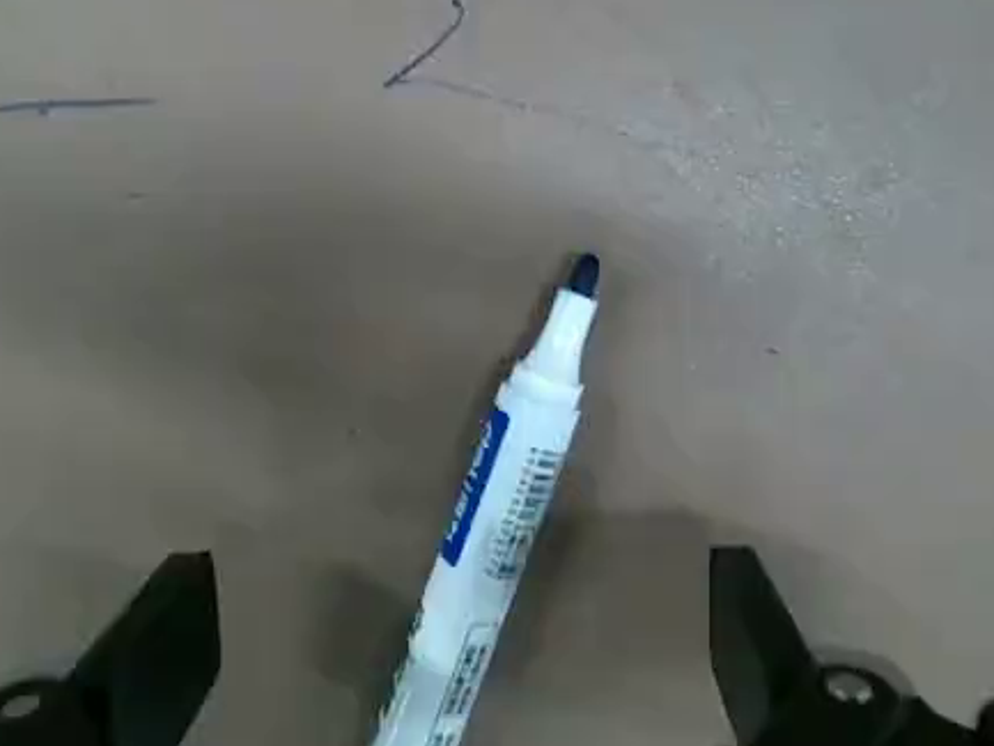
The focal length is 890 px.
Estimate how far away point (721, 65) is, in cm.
15.9
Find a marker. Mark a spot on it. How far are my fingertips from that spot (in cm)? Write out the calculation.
Where the fingertips would meet: at (470, 561), depth ≈ 15.6 cm
Marker: at (492, 496), depth ≈ 15.4 cm
Ahead = object depth - fingertip depth = 15.4 - 15.6 = -0.2 cm
Right of the fingertips ≈ 0.4 cm
Down from the fingertips ≈ -1.2 cm
Distance = sqrt(ahead^2 + right^2 + down^2) = sqrt((-0.2)^2 + 0.4^2 + (-1.2)^2) = 1.3 cm
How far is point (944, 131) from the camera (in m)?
0.157
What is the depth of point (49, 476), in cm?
16.7
